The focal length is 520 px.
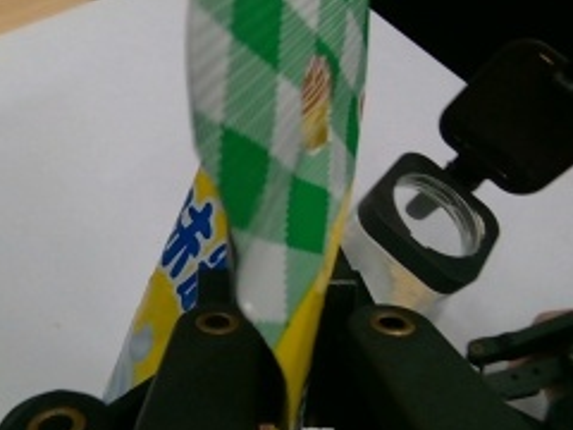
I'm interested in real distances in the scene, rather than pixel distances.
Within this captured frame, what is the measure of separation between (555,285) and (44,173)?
0.404m

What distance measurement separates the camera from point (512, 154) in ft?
1.055

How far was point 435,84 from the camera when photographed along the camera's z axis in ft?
1.805

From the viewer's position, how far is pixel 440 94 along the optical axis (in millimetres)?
543

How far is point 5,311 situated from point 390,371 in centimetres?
24.2

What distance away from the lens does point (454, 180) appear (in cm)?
33.2

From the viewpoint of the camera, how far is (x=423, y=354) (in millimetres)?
70

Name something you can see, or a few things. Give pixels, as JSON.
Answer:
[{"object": "pouch", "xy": [287, 101]}, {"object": "clear container", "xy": [426, 218]}]

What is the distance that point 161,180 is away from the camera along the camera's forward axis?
13.30 inches

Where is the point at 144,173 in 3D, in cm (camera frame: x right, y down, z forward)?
(-9.4, -2.8, 33.5)

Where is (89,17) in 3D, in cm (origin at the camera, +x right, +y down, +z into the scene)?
(-15.4, -15.5, 39.4)

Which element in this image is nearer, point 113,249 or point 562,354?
point 562,354

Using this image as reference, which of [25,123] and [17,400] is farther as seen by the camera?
[25,123]

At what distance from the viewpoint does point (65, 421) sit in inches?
2.26

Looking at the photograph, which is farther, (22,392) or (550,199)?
(550,199)

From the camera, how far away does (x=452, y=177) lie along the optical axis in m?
0.334

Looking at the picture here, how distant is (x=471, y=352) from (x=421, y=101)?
1.002 ft

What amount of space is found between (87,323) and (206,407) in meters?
0.230
